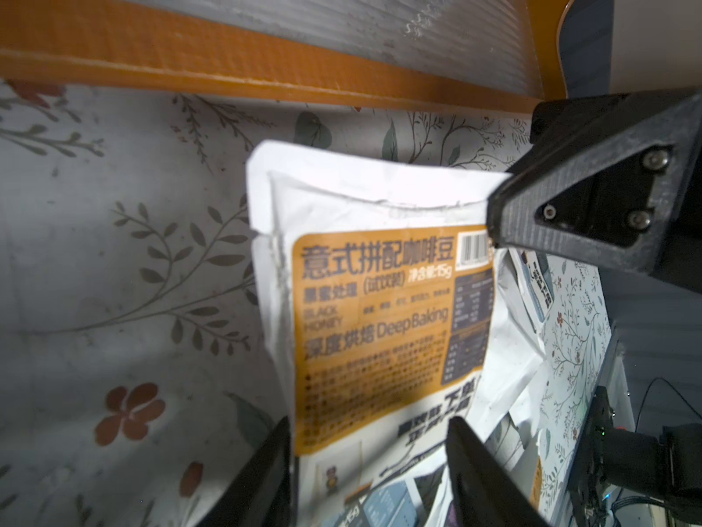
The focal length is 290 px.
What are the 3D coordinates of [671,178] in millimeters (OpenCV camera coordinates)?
(111, -27, 94)

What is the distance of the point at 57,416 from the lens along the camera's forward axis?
0.086m

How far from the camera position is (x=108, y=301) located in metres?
0.095

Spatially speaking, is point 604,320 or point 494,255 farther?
point 604,320

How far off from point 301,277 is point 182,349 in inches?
2.53

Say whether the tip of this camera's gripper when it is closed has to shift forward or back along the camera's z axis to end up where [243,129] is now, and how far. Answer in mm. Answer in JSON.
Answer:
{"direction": "forward", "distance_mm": 32}

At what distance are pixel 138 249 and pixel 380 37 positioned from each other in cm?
18.2

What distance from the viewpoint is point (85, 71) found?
0.079 meters

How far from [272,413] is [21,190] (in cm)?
10.1

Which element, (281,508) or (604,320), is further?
(604,320)

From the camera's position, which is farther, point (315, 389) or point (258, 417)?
point (258, 417)

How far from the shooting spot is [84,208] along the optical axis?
0.094m

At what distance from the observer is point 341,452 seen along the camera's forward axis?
8.4 centimetres

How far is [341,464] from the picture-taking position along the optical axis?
0.282ft

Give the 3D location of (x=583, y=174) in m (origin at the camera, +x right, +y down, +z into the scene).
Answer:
(0.081, -0.029, 0.096)

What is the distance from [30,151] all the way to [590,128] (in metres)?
0.176

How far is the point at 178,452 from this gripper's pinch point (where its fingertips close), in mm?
64

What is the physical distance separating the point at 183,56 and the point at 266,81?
26mm

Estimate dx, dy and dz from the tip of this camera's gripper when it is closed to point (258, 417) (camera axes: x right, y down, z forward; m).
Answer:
(-0.042, 0.006, 0.023)

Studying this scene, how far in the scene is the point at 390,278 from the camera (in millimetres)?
80

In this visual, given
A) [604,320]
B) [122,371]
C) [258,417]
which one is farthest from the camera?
[604,320]

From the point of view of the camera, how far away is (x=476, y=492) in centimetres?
6.8

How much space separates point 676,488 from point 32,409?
19.61 inches

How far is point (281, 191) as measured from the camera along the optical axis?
6.4 centimetres

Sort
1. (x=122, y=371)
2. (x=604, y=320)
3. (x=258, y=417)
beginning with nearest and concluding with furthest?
(x=122, y=371) < (x=258, y=417) < (x=604, y=320)

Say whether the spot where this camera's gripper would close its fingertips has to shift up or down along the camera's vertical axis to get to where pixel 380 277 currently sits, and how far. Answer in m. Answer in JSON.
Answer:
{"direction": "up", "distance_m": 0.047}

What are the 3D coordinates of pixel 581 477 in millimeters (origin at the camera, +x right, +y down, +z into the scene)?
(261, 226, 315)
